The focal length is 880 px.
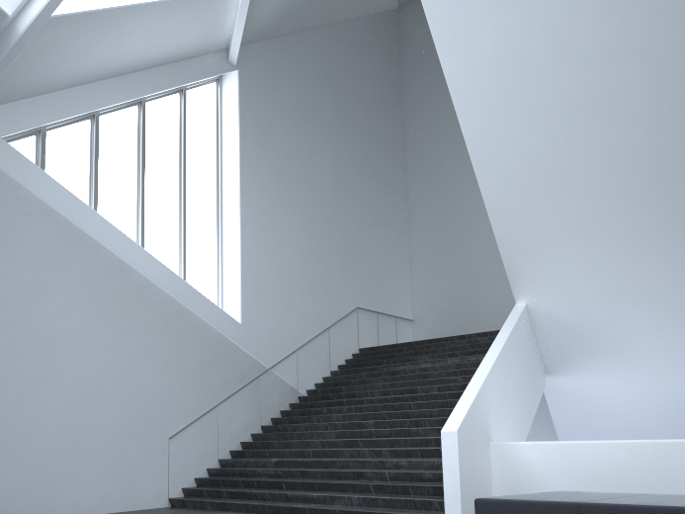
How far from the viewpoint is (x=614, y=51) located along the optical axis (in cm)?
1177

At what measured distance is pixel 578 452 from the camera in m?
12.2

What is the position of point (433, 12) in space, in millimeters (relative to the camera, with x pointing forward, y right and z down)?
(13099, 1328, -3595)

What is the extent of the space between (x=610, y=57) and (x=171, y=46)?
888cm

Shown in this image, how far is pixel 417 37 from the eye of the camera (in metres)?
27.7

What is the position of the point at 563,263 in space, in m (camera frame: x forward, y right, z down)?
(15.64, 3.87, 0.12)

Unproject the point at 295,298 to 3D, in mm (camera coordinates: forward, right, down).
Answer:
(20899, -1139, 982)

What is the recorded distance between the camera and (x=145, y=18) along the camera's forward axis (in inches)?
601

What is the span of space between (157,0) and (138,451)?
799 centimetres

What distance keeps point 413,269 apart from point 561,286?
10580mm

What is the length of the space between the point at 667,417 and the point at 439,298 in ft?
30.6

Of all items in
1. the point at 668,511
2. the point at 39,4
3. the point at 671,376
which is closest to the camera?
the point at 668,511

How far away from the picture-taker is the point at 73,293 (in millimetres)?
14845

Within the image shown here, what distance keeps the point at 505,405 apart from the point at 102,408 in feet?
22.6

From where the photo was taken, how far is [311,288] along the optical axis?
851 inches

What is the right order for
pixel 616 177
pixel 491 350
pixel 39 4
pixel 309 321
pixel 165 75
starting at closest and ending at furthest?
pixel 39 4
pixel 616 177
pixel 491 350
pixel 165 75
pixel 309 321

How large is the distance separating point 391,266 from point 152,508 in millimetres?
11786

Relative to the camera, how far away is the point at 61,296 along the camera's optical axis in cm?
1461

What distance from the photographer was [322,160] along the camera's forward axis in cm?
2292

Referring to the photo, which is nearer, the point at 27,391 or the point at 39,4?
the point at 39,4

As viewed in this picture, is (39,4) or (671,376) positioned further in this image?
(671,376)

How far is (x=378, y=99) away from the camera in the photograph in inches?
1034

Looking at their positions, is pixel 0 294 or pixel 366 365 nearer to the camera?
pixel 0 294
